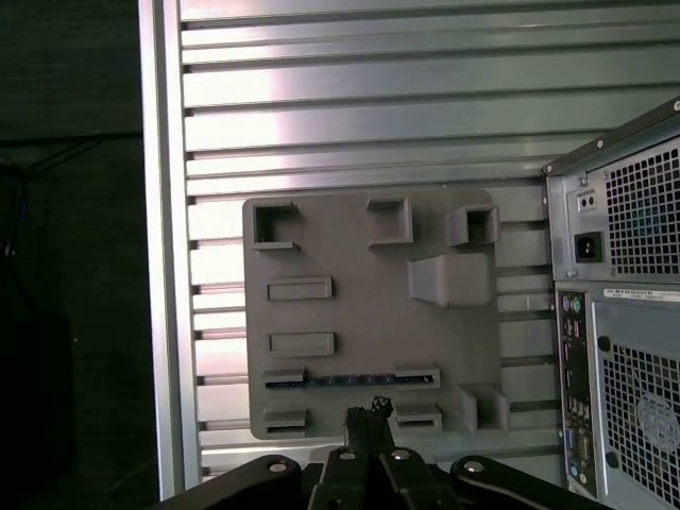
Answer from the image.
Let me know the depth of the ram near <351, 378>.
(1) 35 centimetres (2) 19 centimetres
=> 1
Find the distance between the grey fixture near <361, 281> and the camera.
(1) 19 centimetres (2) 36 centimetres
=> 2
Ranking the point at <476, 387> and the floor near <74, 267> by distance from the camera, which comes out farther?
(1) the point at <476, 387> (2) the floor near <74, 267>
=> 2
Please estimate how far the floor near <74, 267> lies from the point at <119, 328>.
(1) 22 centimetres (2) 6 centimetres (3) 12 centimetres (4) 42 centimetres
=> 1
quick check: the point at <207, 397> or the point at <115, 442> closer to cam?
(1) the point at <207, 397> (2) the point at <115, 442>
=> 1
Measure how far the ram near <351, 378> and the point at <302, 321> are from each other.
(1) 6 centimetres (2) 9 centimetres
=> 1
